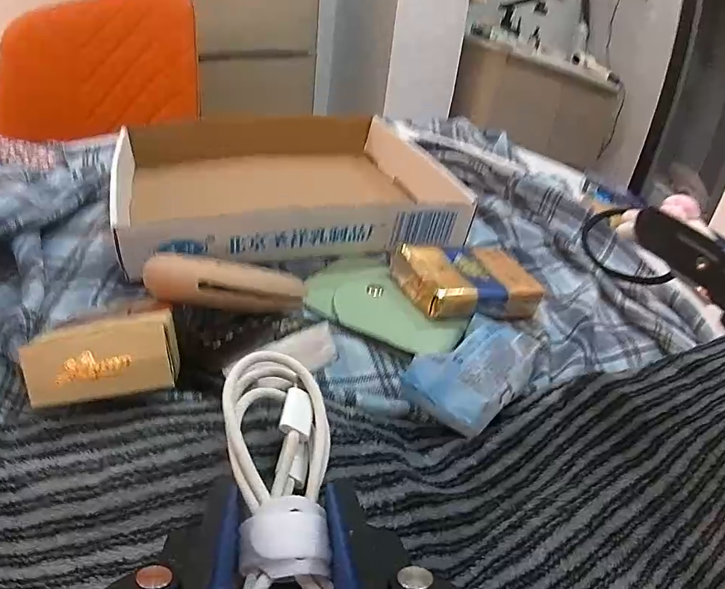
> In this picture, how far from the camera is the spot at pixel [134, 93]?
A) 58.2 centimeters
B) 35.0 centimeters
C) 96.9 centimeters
A
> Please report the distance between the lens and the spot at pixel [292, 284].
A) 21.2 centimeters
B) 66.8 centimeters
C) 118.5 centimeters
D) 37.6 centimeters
A
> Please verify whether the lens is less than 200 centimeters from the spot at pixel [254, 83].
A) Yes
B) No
A
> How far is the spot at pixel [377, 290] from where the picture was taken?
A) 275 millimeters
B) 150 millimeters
A
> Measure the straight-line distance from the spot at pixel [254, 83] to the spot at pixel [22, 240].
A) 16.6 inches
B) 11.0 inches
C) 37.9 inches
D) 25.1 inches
C
